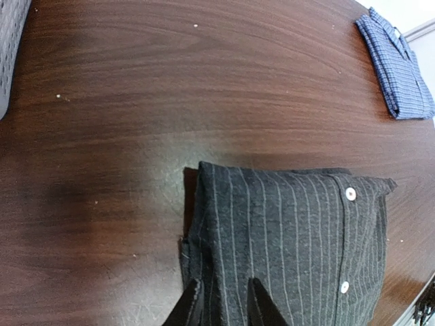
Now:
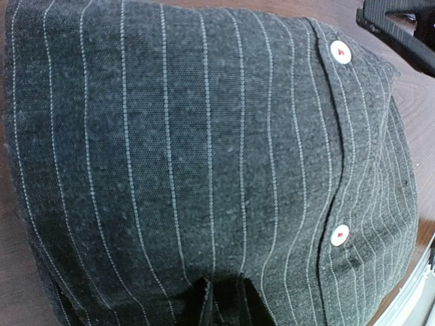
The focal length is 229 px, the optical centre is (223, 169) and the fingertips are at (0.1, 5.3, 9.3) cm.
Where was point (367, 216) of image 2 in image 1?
[356, 277]
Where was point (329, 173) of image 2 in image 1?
[336, 255]
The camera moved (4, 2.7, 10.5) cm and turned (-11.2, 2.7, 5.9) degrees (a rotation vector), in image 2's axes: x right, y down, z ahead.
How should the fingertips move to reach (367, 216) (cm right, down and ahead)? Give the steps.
Match in image 1: (356, 277)
Lens distortion: too large to triangulate
Estimated depth ≈ 12.1 cm
Right of the camera ≈ 9.0 cm
Down from the camera ≈ 2.9 cm
Offset = (right, down, depth) − fingertips = (9.0, 2.9, 12.1) − (0.1, 5.3, 9.3) = (8.9, -2.4, 2.8) cm
Between the fingers? no
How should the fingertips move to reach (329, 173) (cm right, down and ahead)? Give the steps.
Match in image 1: (336, 255)
Lens distortion: too large to triangulate
Estimated depth ≈ 9.2 cm
Right of the camera ≈ 4.6 cm
Down from the camera ≈ 0.2 cm
Offset = (right, down, depth) − fingertips = (4.6, 0.2, 9.2) − (0.1, 5.3, 9.3) = (4.5, -5.1, -0.1) cm
Between the fingers? no
